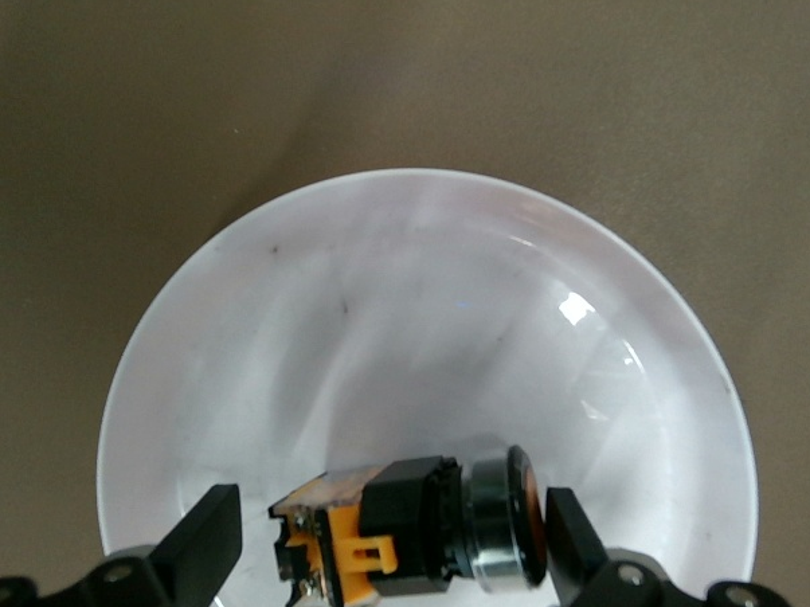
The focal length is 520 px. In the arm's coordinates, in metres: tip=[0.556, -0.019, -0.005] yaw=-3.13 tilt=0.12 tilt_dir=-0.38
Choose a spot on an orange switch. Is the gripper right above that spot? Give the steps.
Orange switch: pixel (418, 529)
Spot straight below the gripper: (398, 500)
Gap right in the picture ≈ 0.010 m
Gap up in the picture ≈ 0.006 m (measured parallel to the ground, though from here the point appears below the landing spot)
Picture right, in the arm's axes = (cos(yaw), sin(yaw)) = (cos(-3.13), sin(-3.13)) = (-1.000, -0.012)
Picture up, in the arm's axes = (-sin(yaw), cos(yaw)) = (0.012, -1.000)
Move = gap right × picture right + gap up × picture up = 0.010 × (-1.000, -0.012) + 0.006 × (0.012, -1.000) = (-0.010, -0.006) m
New position = tip + move = (0.556, -0.019) + (-0.010, -0.006) = (0.546, -0.025) m
Distance to move = √((-0.010)² + (-0.006)²) = 0.012 m
Lined up (within 0.02 m)? 0.012 < 0.02, so yes
